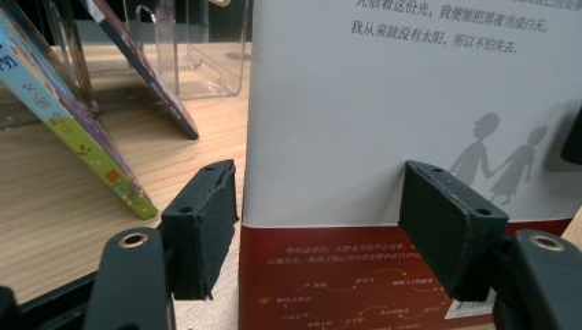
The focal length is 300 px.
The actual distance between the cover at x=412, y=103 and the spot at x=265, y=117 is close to 4.1 centimeters.
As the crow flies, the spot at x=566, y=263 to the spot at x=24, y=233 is 23.0 centimeters.
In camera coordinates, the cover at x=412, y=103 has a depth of 8.3 centimeters.
